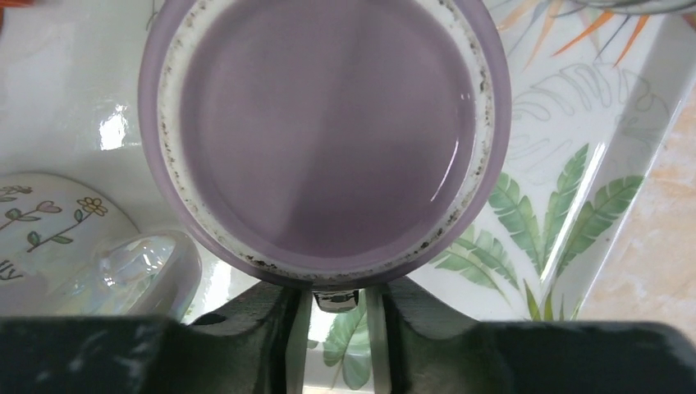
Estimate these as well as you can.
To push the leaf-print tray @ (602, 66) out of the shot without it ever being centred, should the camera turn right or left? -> left
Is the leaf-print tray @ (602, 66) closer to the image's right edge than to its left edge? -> yes
